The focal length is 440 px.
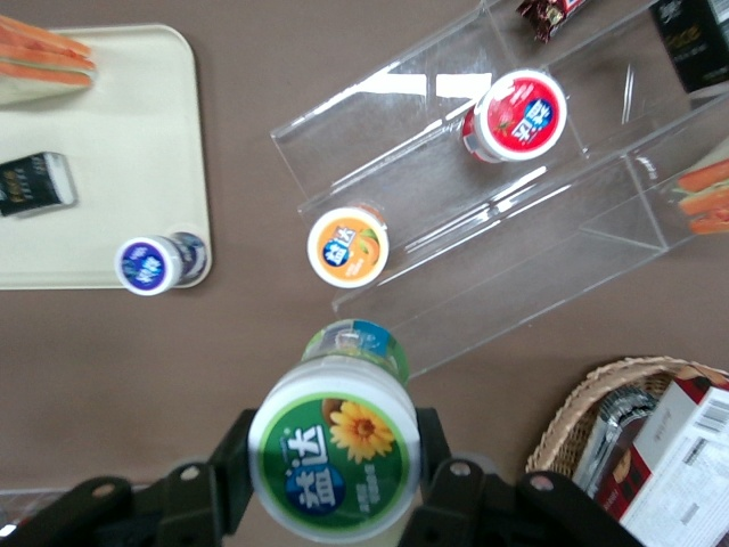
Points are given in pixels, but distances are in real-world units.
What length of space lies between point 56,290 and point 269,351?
0.26 meters

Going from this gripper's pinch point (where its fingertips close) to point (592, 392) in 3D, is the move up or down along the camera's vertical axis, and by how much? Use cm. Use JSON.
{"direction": "down", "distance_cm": 6.3}

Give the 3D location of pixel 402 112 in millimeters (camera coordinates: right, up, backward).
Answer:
(33, 163, -440)

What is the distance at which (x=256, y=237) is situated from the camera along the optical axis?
0.47m

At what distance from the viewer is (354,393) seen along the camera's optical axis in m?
0.13

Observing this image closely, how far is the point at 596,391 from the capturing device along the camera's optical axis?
1.384ft

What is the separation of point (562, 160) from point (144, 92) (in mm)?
434

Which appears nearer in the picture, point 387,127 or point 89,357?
point 387,127

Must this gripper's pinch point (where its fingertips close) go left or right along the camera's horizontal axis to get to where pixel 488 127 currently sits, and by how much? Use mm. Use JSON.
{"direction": "right", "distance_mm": 85}

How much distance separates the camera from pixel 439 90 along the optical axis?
1.426 ft

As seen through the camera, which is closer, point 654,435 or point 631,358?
point 654,435

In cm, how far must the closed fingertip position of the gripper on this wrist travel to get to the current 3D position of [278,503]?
3.4

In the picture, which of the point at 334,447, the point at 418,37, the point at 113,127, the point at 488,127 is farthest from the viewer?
the point at 113,127

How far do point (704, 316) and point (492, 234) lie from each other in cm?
24.1

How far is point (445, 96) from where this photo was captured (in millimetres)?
435

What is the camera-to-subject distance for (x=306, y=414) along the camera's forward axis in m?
0.13

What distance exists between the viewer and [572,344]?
47.2 centimetres

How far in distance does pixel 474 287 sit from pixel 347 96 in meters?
0.24

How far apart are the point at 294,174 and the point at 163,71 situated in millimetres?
170

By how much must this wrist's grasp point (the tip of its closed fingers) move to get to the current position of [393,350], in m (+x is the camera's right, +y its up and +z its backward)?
(0.020, 0.021, -0.034)

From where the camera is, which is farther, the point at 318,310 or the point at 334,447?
the point at 318,310

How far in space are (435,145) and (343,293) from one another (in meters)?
0.18

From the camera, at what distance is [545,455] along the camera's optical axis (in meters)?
0.45

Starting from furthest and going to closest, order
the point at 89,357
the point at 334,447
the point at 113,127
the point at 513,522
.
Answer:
the point at 89,357
the point at 113,127
the point at 334,447
the point at 513,522

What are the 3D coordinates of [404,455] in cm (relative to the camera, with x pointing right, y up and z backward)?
(1.0, -5.3, -12.7)

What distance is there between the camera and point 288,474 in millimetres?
130

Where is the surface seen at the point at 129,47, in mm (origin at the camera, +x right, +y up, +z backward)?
(-246, 232, -444)
